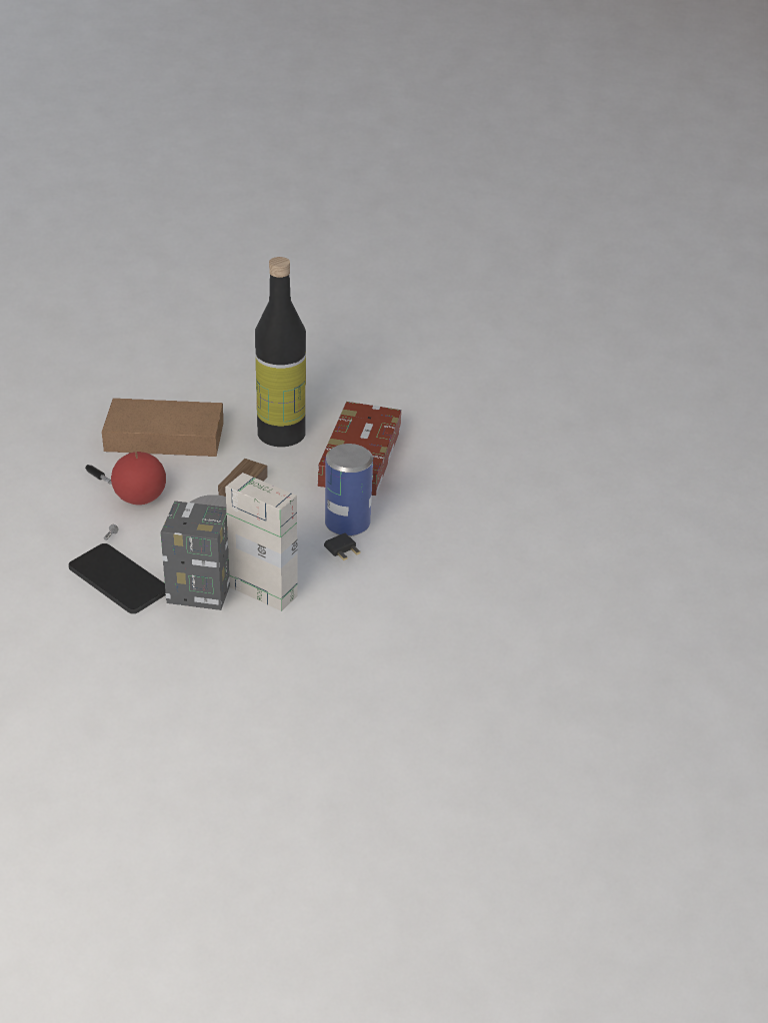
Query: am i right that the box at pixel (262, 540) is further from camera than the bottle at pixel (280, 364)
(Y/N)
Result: N
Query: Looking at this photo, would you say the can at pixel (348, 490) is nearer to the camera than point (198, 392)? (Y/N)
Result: Y
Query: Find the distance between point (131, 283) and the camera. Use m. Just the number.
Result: 2.44
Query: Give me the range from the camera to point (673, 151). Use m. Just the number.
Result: 3.02
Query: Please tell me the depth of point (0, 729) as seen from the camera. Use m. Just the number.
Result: 1.57
